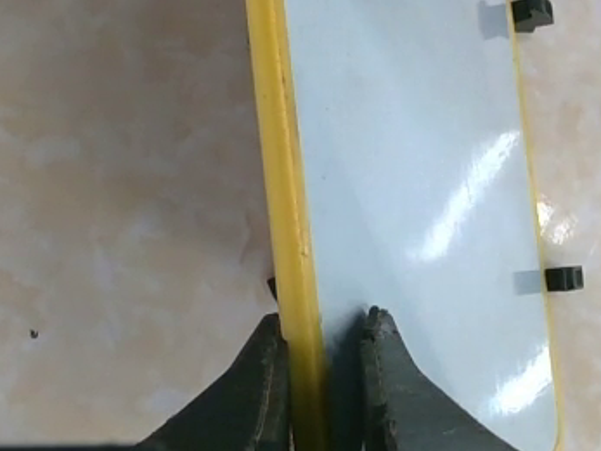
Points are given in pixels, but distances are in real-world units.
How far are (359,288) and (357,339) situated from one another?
0.012 m

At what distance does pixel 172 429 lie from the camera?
0.280 ft

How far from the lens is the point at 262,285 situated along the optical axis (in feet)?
1.160

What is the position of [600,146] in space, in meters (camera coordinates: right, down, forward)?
(0.181, -0.047, 0.401)

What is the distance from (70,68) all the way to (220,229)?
0.362 ft

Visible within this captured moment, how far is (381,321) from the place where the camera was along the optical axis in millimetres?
134

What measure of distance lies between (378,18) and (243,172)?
178 millimetres

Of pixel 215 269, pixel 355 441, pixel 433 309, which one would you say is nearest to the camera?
pixel 355 441

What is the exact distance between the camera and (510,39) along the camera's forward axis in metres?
0.385

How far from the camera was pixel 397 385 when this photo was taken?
9.9cm

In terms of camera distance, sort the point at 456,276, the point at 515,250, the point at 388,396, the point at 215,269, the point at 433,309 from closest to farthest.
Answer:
1. the point at 388,396
2. the point at 433,309
3. the point at 456,276
4. the point at 515,250
5. the point at 215,269

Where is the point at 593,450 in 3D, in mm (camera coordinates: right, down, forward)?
(170, 130, 382)

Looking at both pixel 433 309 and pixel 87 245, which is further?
pixel 87 245

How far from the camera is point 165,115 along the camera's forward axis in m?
0.353

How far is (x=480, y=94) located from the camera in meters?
0.302

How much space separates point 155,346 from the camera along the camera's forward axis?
34.0cm

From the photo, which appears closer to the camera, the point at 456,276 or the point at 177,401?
the point at 456,276

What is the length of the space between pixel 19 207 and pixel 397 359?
0.272m

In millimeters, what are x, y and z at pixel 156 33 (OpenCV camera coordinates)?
(-74, -99, 356)

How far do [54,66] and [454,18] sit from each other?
198mm

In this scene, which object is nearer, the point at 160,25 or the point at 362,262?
the point at 362,262

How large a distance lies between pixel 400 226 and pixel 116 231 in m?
0.198

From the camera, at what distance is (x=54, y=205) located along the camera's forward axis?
338 mm
